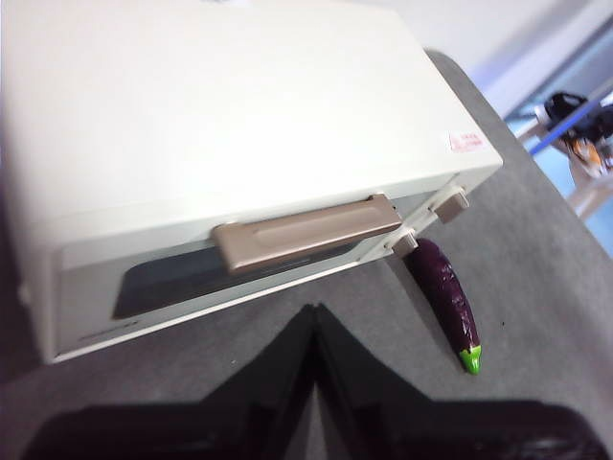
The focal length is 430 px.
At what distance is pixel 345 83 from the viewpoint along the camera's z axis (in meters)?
0.349

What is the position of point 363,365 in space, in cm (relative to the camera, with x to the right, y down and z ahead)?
(1.0, 2.8, 9.1)

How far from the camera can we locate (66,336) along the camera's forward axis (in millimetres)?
298

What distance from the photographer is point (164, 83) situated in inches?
10.39

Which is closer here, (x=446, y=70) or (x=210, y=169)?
(x=210, y=169)

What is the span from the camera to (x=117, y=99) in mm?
243

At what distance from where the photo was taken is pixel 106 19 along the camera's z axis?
10.79 inches

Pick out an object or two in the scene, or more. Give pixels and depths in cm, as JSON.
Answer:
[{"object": "beige handle", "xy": [305, 231], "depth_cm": 25.8}]

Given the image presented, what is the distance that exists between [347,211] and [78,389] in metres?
0.253

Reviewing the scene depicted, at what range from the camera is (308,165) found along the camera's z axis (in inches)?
11.02

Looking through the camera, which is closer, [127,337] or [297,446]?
[297,446]

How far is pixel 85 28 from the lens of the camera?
0.262 meters

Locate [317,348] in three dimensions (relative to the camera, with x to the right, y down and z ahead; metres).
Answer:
(0.001, 0.030, 0.109)

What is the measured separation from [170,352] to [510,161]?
0.705 meters

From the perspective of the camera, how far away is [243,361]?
16.04 inches

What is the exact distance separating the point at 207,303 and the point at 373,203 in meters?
0.176

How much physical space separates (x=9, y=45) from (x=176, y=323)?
249mm

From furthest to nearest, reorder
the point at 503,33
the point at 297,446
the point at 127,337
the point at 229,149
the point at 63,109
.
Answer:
the point at 503,33 → the point at 127,337 → the point at 229,149 → the point at 63,109 → the point at 297,446
